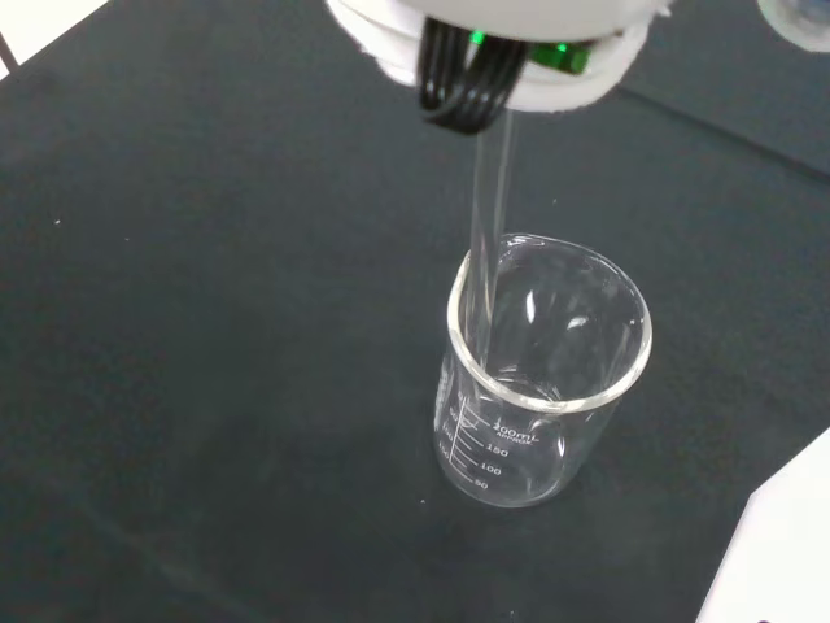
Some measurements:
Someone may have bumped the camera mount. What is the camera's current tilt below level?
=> 56°.
